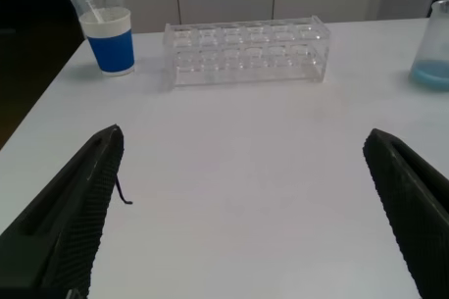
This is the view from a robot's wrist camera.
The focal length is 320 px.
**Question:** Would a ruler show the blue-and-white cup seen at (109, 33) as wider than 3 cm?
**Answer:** Yes

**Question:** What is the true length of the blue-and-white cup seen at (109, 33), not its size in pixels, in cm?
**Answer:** 10.4 cm

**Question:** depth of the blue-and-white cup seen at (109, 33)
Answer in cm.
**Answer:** 47.4 cm

